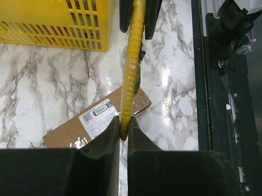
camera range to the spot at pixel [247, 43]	50.8 centimetres.
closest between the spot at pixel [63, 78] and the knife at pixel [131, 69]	The knife at pixel [131, 69].
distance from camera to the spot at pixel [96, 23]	35.3 centimetres.
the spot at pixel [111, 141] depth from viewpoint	8.8 centimetres.
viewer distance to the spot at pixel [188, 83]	46.5 centimetres.
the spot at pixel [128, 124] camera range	12.6 centimetres.
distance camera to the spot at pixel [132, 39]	10.8 centimetres.
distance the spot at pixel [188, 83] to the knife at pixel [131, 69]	38.8 centimetres.
